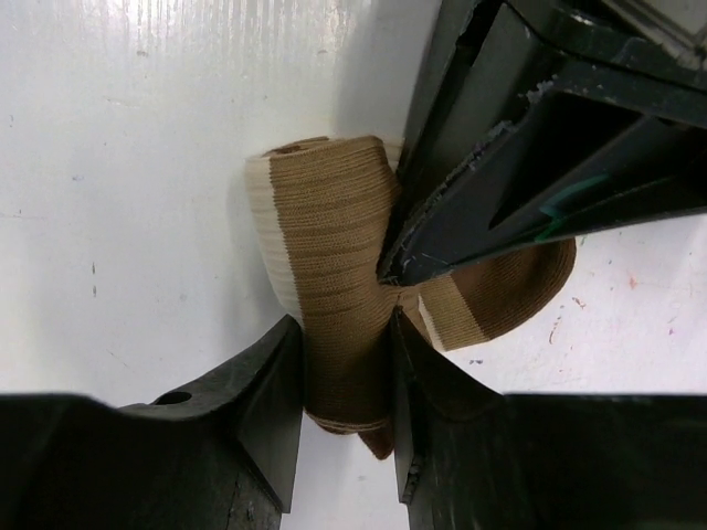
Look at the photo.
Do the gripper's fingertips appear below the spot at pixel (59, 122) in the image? yes
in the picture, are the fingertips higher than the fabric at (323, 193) no
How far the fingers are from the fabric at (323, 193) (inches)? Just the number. 2.0
